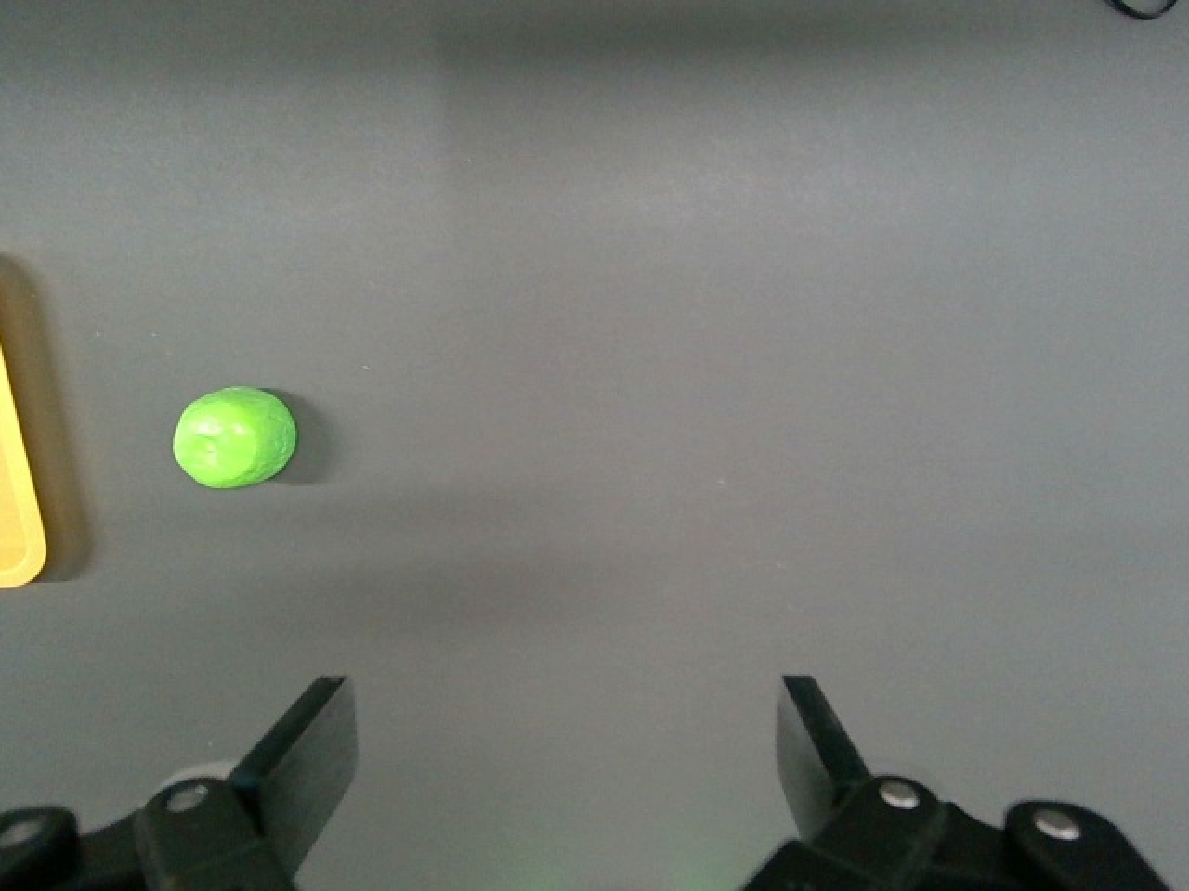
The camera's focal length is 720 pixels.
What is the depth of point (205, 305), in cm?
54.6
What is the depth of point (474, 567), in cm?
59.1
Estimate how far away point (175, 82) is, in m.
0.51
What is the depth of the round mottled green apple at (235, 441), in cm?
53.3
